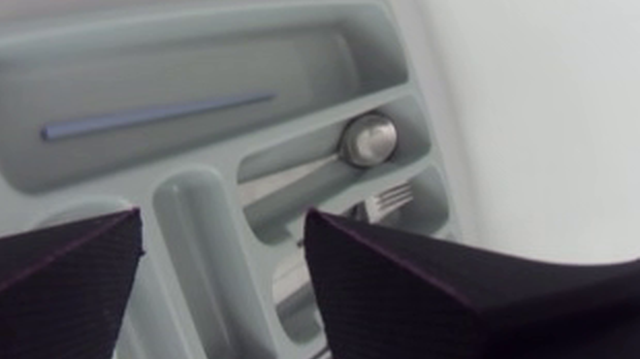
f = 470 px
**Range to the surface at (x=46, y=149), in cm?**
20.8 cm.

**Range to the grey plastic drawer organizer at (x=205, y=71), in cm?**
29.9 cm.

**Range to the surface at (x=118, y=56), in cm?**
24.5 cm.

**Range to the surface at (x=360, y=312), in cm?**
9.5 cm.

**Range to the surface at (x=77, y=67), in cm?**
22.5 cm.

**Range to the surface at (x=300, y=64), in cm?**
37.8 cm.

